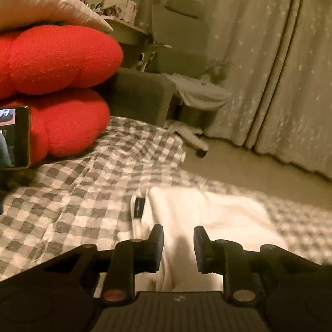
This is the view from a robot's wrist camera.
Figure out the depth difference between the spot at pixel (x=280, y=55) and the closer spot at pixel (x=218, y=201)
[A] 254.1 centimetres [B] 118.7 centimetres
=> [B]
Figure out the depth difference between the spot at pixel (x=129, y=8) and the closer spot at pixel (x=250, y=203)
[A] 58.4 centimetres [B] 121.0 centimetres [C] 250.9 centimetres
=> [B]
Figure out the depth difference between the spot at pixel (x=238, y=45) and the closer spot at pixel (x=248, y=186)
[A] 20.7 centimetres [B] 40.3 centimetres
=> [A]
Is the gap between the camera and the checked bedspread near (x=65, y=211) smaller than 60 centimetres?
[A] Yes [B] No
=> [A]
